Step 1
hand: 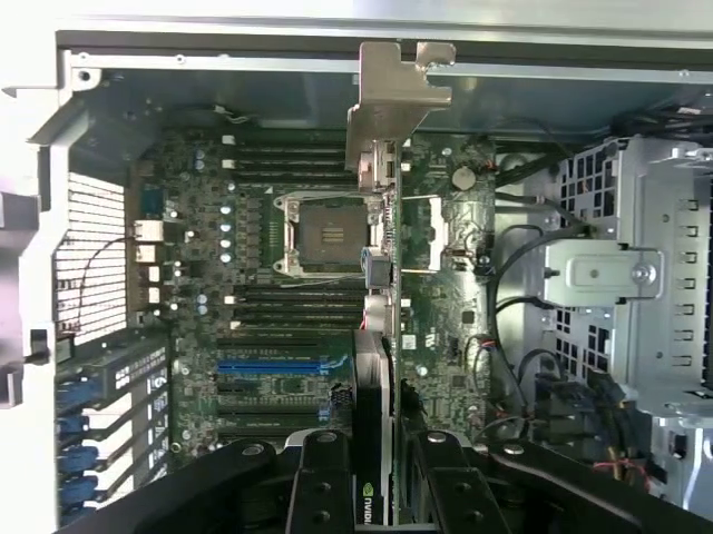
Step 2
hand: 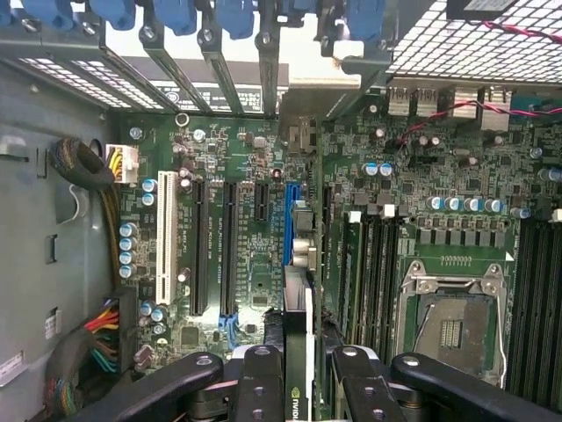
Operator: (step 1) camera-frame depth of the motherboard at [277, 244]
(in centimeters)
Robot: Around 38.3 centimeters.
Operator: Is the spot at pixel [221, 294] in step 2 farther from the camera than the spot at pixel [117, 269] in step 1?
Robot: No.
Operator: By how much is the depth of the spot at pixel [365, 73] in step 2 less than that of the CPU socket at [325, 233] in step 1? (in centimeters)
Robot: 25.2 centimeters.
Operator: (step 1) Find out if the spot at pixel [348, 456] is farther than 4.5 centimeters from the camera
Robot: Yes.
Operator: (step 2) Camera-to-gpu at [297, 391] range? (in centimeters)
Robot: Around 11.9 centimeters.
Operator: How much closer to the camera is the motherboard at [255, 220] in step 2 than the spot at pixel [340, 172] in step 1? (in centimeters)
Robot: 15.4 centimeters.
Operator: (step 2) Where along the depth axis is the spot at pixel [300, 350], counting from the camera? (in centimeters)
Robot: Around 12.4 centimeters.
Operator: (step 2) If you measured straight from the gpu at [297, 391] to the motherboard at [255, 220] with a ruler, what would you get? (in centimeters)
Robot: Around 12.4 centimeters.
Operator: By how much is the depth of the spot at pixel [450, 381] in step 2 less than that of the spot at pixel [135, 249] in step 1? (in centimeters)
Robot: 26.5 centimeters.
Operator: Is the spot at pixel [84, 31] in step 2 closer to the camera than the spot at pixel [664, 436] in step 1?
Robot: Yes.
